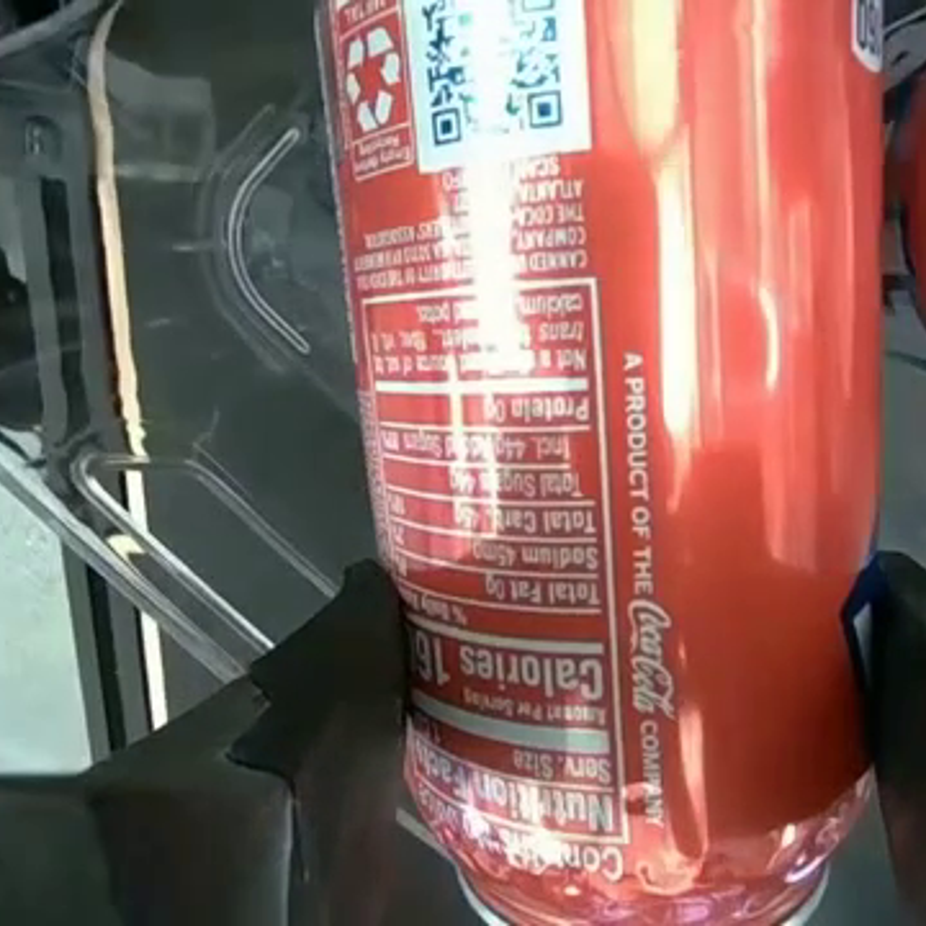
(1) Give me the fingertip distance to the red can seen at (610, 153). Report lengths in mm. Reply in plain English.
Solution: Right now, the red can seen at (610, 153) is 59 millimetres from the gripper tips.
